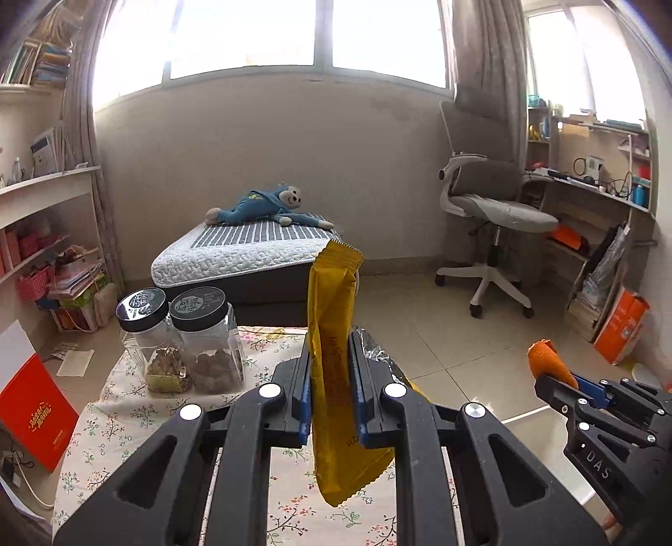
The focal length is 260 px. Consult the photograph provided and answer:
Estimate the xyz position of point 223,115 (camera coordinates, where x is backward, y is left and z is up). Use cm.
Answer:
(-92.0, 48.2, 72.6)

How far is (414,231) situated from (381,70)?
2.972 ft

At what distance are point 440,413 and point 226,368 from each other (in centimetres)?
36.8

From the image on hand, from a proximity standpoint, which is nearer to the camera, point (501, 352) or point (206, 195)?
point (501, 352)

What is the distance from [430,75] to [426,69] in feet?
0.141

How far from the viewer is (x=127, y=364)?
0.389 meters

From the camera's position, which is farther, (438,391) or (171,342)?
(438,391)

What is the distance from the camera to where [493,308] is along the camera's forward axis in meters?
1.077

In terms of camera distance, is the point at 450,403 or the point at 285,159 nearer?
the point at 450,403

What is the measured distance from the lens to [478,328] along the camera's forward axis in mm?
942

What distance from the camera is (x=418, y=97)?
41.31 inches

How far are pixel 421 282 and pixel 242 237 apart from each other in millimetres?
957

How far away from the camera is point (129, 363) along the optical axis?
39.0 cm

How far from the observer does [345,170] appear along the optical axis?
1.153 metres

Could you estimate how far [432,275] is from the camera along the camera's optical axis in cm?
139.4

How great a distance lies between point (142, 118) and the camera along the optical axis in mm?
807

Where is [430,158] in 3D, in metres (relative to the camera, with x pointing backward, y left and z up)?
(-1.199, -0.526, 0.636)

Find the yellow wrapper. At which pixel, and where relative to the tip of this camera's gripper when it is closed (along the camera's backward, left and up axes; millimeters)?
(333,336), offset (23, -1, 10)
